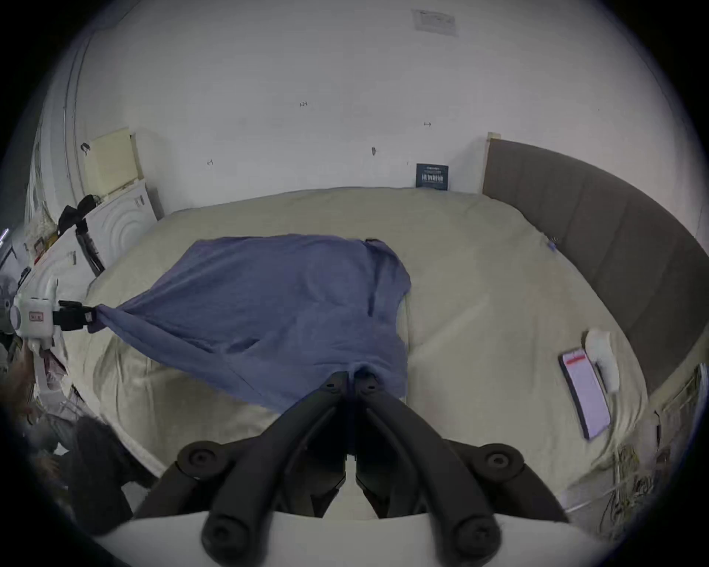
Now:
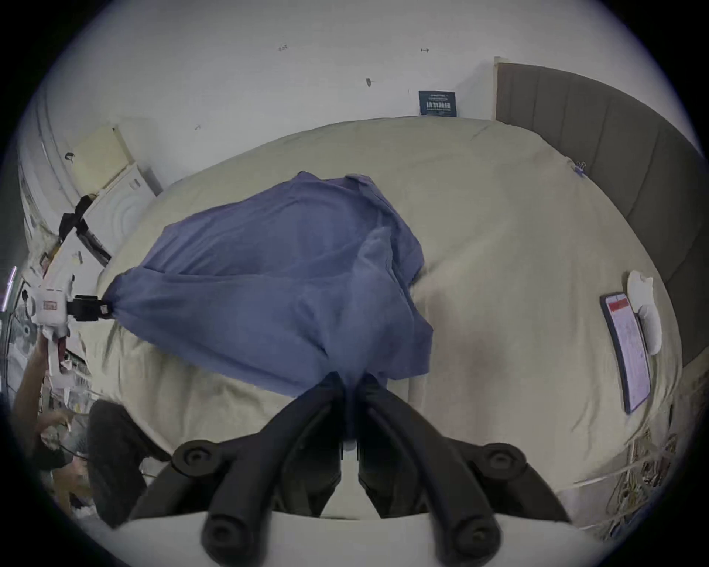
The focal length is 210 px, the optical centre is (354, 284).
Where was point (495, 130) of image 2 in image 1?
[482, 206]
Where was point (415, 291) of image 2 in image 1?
[408, 356]
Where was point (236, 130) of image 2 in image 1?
[247, 172]
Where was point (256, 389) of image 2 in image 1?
hidden
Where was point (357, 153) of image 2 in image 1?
[361, 225]
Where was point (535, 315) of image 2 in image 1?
[499, 374]
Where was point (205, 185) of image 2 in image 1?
[213, 222]
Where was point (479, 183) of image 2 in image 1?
[462, 266]
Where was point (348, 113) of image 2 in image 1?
[352, 176]
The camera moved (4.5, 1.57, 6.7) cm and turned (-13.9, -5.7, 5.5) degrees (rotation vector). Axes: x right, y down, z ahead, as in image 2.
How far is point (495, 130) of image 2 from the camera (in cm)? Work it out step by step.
In image 1: (482, 206)
Lens distortion: too large to triangulate
Depth by eye ≈ 45.8 cm
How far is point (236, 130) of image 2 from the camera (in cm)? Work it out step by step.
In image 1: (247, 172)
Lens distortion: too large to triangulate
Depth by eye ≈ 81.3 cm
